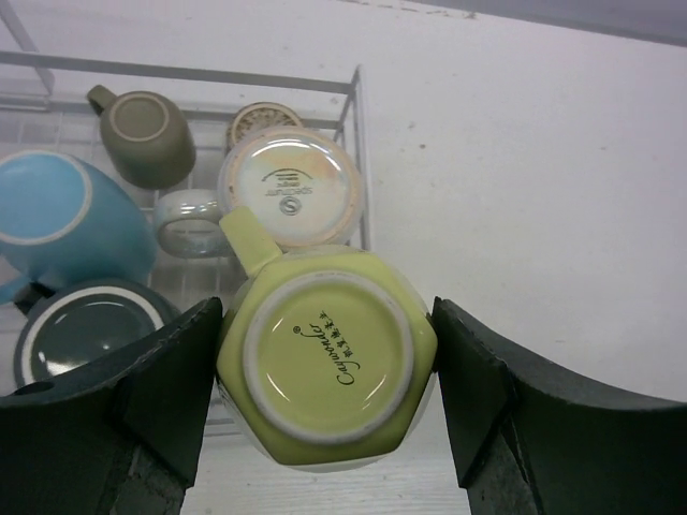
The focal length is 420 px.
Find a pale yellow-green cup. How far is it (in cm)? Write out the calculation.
Location: (325, 359)
Opposite edges: (222, 337), (436, 342)
Size in the image = sqrt((436 - 222)**2 + (342 - 337)**2) = 214 px
True size ~ 6.3 cm
Depth = focal length * true size / size in the image = 420 * 6.3 / 214 = 12.4 cm
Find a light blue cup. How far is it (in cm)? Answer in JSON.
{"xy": [72, 230], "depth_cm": 22.5}
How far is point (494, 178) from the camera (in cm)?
47.4
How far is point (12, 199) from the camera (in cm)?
22.0
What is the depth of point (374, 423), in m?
0.115
